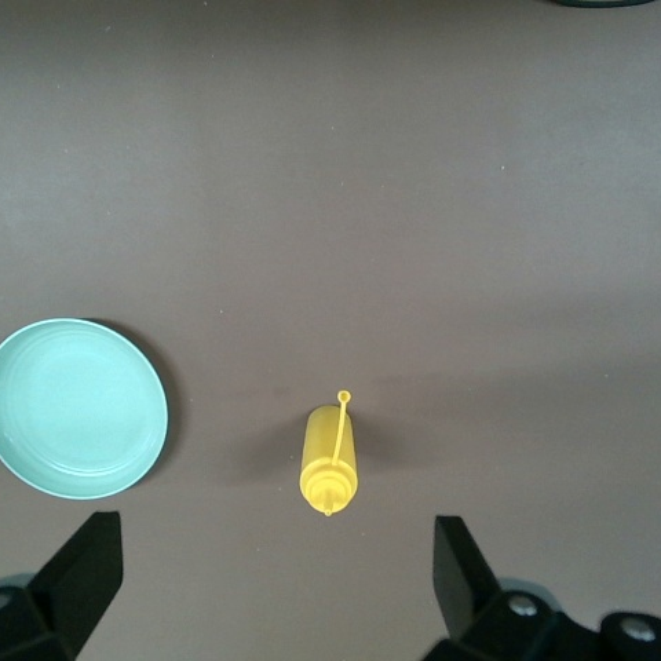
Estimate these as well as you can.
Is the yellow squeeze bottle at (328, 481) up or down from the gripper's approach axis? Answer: down
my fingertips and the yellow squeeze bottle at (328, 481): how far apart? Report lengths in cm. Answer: 27 centimeters
